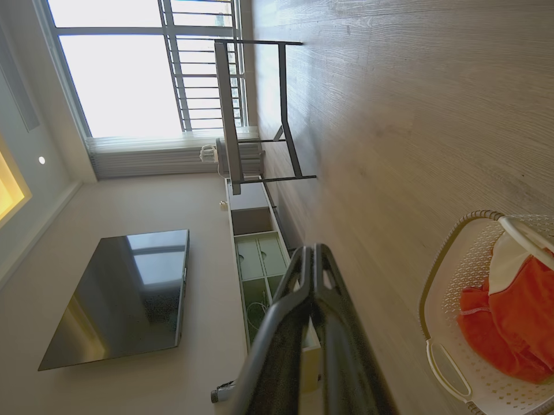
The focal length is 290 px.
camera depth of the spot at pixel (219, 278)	226.1 cm.
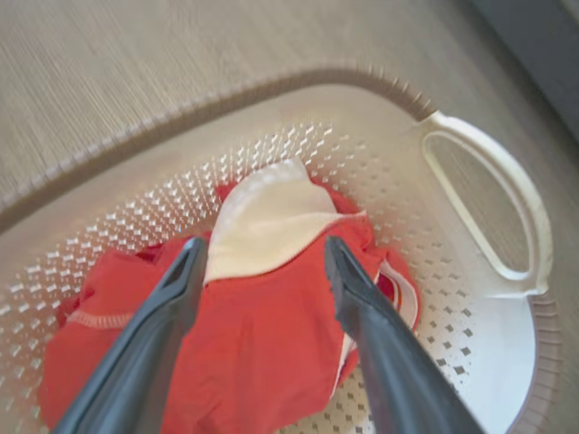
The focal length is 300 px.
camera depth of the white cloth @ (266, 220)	22.9 cm.
